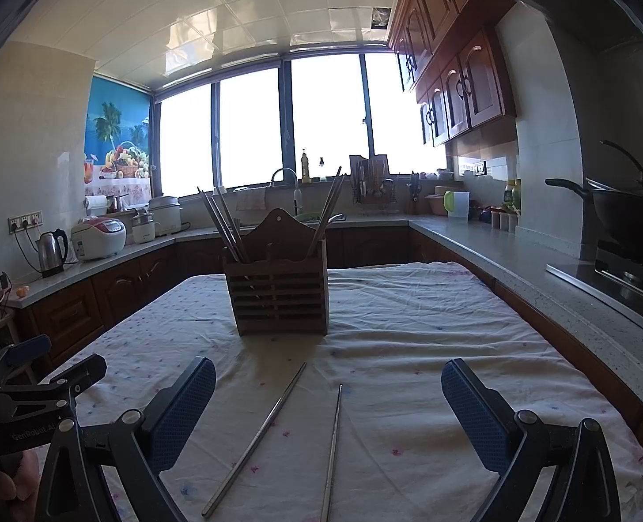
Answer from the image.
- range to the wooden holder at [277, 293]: 379 mm
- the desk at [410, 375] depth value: 274 mm
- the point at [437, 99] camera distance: 1341 mm
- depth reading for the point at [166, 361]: 322 mm
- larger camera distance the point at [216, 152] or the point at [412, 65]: the point at [216, 152]
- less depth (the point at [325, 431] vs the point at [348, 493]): the point at [348, 493]
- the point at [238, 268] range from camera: 376 mm
